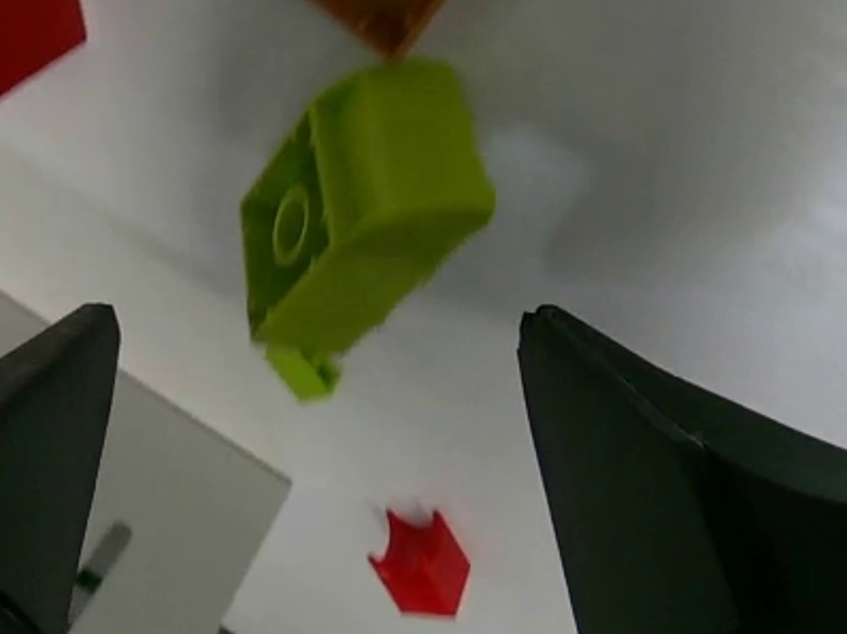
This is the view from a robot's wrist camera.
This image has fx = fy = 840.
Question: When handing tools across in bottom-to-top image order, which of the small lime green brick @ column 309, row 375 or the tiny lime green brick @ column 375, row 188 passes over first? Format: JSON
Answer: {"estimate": "the small lime green brick"}

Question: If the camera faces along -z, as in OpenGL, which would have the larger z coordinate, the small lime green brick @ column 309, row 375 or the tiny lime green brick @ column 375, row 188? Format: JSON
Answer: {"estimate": "the tiny lime green brick"}

